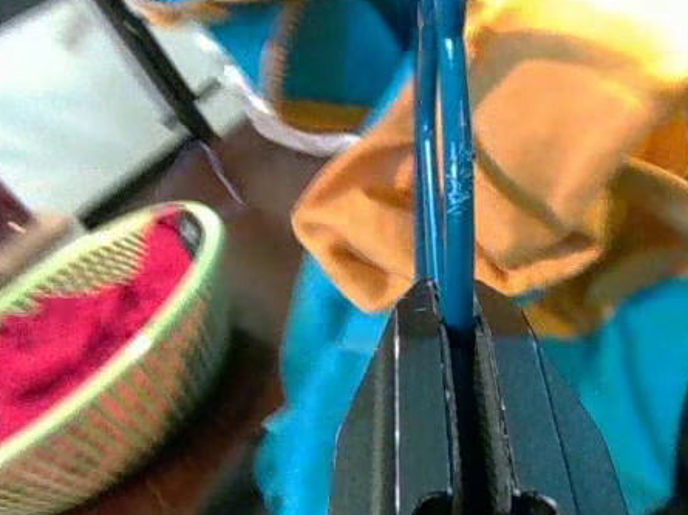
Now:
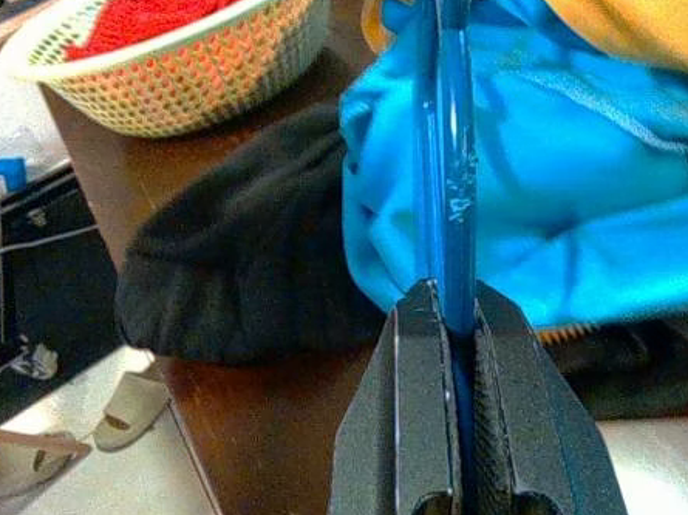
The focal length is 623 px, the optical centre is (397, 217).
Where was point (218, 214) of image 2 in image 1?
out of view
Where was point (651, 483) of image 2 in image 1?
out of view
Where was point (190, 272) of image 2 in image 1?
out of view
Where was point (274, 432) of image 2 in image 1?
out of view
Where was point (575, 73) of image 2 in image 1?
hidden
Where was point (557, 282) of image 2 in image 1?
out of view
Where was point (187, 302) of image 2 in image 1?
out of view
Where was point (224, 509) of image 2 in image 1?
out of view
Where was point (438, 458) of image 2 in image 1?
on the gripper
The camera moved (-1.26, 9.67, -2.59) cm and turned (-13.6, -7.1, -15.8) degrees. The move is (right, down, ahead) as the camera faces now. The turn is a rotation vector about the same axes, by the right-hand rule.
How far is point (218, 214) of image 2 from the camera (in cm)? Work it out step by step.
Match in image 1: out of view, so can't triangulate
Depth ≈ 32.7 cm
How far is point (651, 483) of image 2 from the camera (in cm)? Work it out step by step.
Match in image 1: out of view, so can't triangulate
Depth ≈ 19.0 cm
